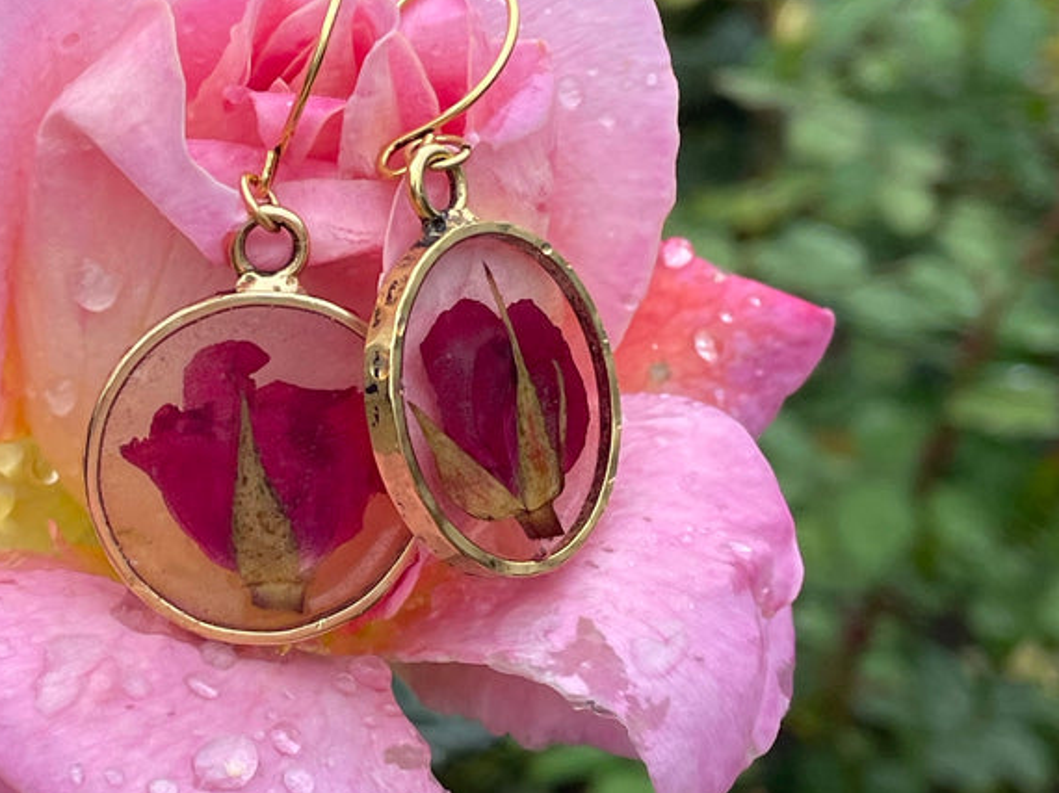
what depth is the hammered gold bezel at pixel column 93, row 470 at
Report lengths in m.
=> Around 0.142 m.
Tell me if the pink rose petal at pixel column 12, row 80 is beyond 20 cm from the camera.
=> no
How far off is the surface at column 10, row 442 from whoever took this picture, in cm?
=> Estimated at 15.1 cm.
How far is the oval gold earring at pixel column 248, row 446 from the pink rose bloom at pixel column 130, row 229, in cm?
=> They're about 1.6 cm apart.
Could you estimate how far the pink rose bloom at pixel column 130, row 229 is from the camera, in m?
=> The pink rose bloom at pixel column 130, row 229 sits about 0.144 m away.
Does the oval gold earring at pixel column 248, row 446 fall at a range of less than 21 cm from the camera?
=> yes
